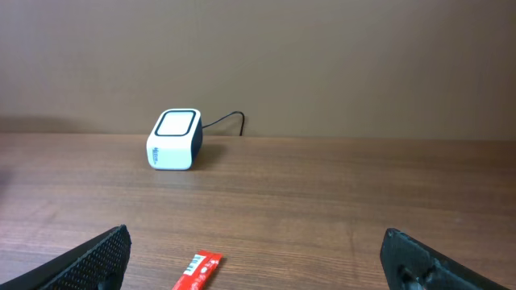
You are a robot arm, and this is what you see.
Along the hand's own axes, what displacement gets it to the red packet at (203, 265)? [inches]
left 2.4 inches, down 7.0 inches, forward 5.6 inches
